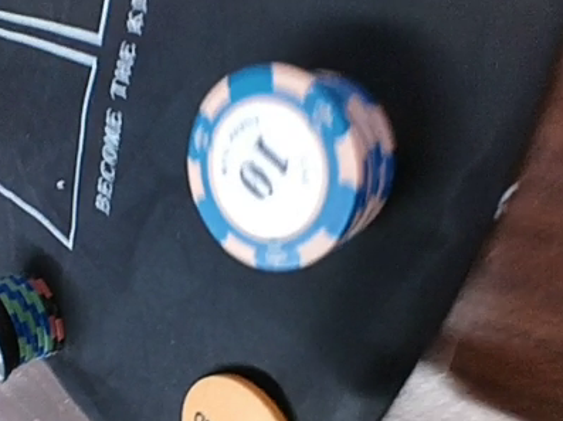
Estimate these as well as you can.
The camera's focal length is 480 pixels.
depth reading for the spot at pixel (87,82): 6.0 inches
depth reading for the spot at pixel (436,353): 4.2 inches
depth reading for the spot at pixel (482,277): 3.9 inches
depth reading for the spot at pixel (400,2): 3.7 inches
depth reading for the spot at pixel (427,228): 4.0 inches
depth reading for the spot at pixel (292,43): 4.3 inches
